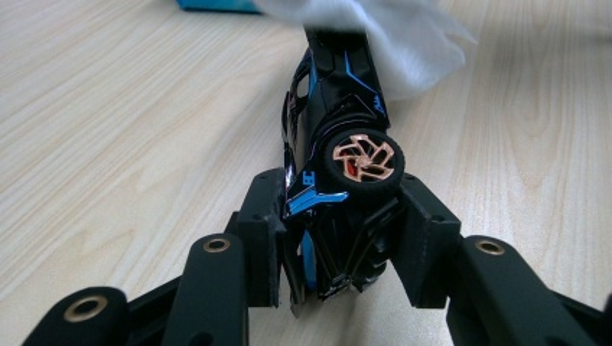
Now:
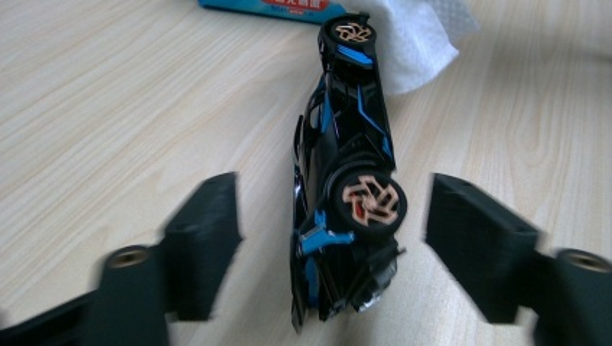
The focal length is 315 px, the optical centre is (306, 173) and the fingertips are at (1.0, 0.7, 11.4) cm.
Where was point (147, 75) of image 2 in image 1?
[128, 78]
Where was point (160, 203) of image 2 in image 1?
[141, 203]
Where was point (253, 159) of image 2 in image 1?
[237, 151]
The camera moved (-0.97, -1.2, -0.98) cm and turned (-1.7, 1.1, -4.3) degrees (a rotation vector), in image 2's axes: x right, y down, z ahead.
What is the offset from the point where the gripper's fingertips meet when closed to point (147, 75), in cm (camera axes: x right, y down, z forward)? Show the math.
Match in image 1: (128, 78)
Lens distortion: small
Without the rotation = (128, 78) rotated by (1.7, -1.1, 4.3) degrees = (126, 53)
Shift in y = 53 - 75 = -22 px
Pixels from centre = 53 - 173 = -120 px
Depth = (focal length * move down - pixels from centre * move ahead) / shift = (315 * (-1.2) - (-120) * (-0.98)) / (-22) = (-378 - 117.6) / (-22) = -495.6 / (-22) = 22.5 cm
Right of the camera = (x - centre x) * depth / focal length = (147 - 306) * 22.5 / 315 = -11.4 cm
Down from the camera = (y - centre y) * depth / focal length = (75 - 173) * 22.5 / 315 = -7.0 cm
Offset = (right, down, depth) - fingertips = (-11.4, -7.0, 22.5) - (1.0, 0.7, 11.4) = (-12.4, -7.7, 11.1) cm
Between the fingers? no
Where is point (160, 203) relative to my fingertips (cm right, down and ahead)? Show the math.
Match in image 1: (141, 203)
Lens distortion: small
Without the rotation = (141, 203) rotated by (1.7, -1.1, 4.3) degrees = (132, 181)
Shift in x = 132 - 160 = -28 px
Pixels from centre = 132 - 306 = -174 px
Depth = (focal length * move right - pixels from centre * move ahead) / shift = (315 * (-0.97) - (-174) * (-0.98)) / (-28) = (-305.55 - 170.52) / (-28) = -476.07 / (-28) = 17.0 cm
Right of the camera = (x - centre x) * depth / focal length = (160 - 306) * 17.0 / 315 = -7.9 cm
Down from the camera = (y - centre y) * depth / focal length = (203 - 173) * 17.0 / 315 = 1.6 cm
Offset = (right, down, depth) - fingertips = (-7.9, 1.6, 17.0) - (1.0, 0.7, 11.4) = (-8.9, 0.9, 5.6) cm
Between the fingers? no
